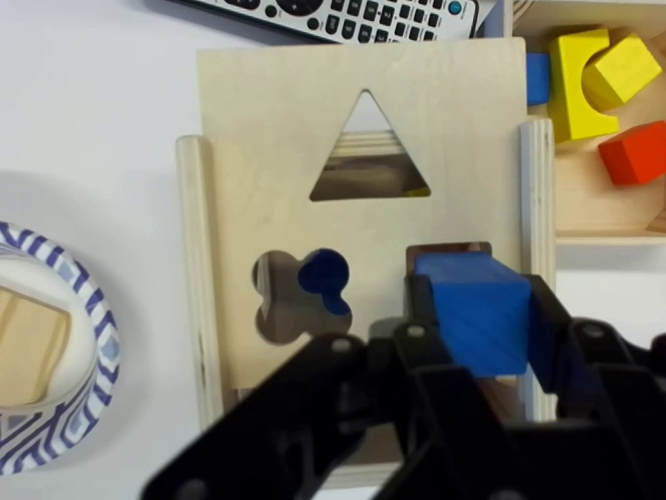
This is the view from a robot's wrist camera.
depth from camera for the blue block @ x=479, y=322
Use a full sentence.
The picture puts the blue block @ x=479, y=322 at a depth of 14.9 centimetres.
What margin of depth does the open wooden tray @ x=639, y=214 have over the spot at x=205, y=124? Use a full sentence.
Along the viewing axis, the open wooden tray @ x=639, y=214 lies beyond the spot at x=205, y=124 by 11.7 centimetres.
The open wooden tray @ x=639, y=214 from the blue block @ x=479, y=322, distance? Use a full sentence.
The real-world distance between the open wooden tray @ x=639, y=214 and the blue block @ x=479, y=322 is approximately 23.2 centimetres.
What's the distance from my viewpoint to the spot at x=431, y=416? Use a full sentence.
From the viewpoint of this photo, the spot at x=431, y=416 is 8.9 centimetres away.
